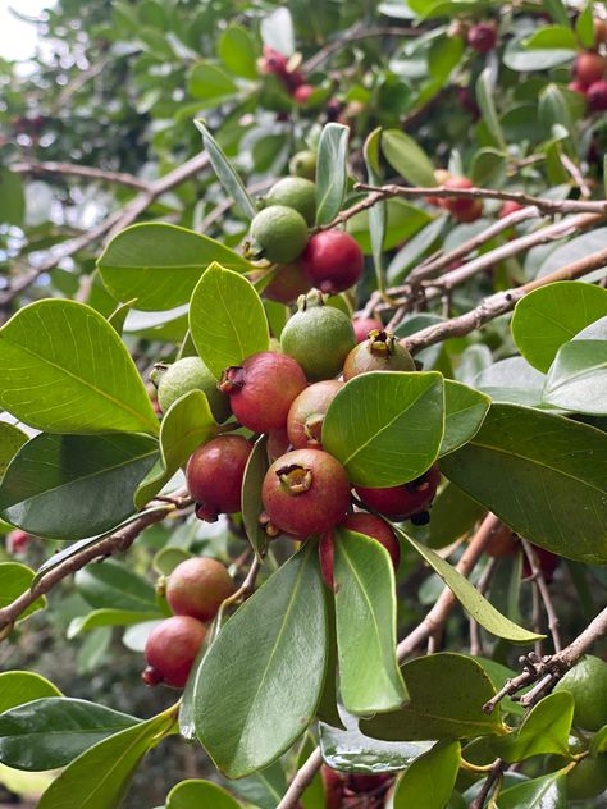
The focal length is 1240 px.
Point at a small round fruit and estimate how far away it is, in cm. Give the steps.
Pixel: (318, 337)
Edge pixels: (310, 292), (325, 378)
Apparent span = sqrt((325 - 310)**2 + (378 - 292)**2) = 87 px
Physical span ~ 2.9 cm
Distance from the camera = focal length * physical span / apparent span = 1240 * 2.9 / 87 = 41.3 cm
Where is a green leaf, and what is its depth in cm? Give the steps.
Pixel: (264, 671)
Edge pixels: (226, 773), (313, 543)
Apparent span = sqrt((313 - 226)**2 + (773 - 543)**2) = 246 px
Physical span ~ 7.4 cm
Distance from the camera = focal length * physical span / apparent span = 1240 * 7.4 / 246 = 37.3 cm
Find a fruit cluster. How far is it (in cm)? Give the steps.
Pixel: (187, 620)
Edge pixels: (156, 684), (211, 558)
Apparent span = sqrt((211 - 156)**2 + (684 - 558)**2) = 137 px
Physical span ~ 5.3 cm
Distance from the camera = focal length * physical span / apparent span = 1240 * 5.3 / 137 = 48.0 cm
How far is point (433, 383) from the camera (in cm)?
35.3
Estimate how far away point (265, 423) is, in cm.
39.4
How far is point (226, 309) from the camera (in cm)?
39.7
